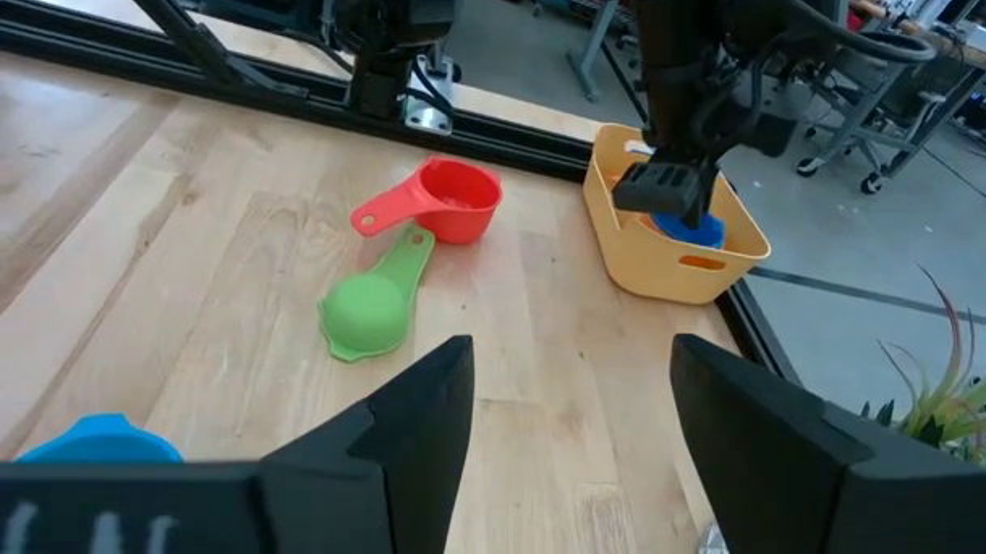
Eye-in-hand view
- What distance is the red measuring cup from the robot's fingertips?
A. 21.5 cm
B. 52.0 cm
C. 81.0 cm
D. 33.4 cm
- D.
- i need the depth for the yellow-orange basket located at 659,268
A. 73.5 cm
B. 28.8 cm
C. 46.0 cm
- C.
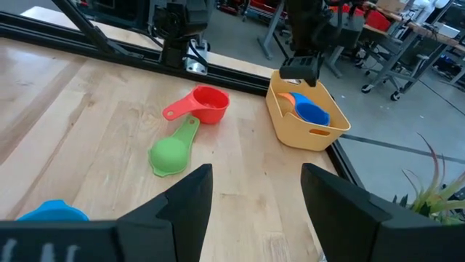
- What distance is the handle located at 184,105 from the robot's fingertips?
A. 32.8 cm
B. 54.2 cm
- A.
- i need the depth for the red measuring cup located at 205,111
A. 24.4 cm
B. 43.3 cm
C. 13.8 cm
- B.
